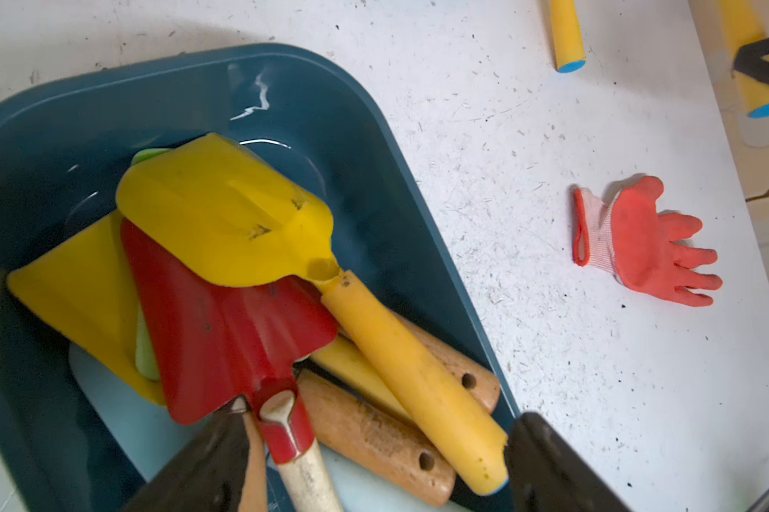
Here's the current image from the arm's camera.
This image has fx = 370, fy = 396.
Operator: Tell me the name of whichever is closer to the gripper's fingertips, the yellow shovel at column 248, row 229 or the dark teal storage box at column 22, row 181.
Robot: the yellow shovel
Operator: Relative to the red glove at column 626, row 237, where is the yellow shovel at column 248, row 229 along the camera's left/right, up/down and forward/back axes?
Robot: left 29.7 centimetres, then up 1.2 centimetres, then back 20.9 centimetres
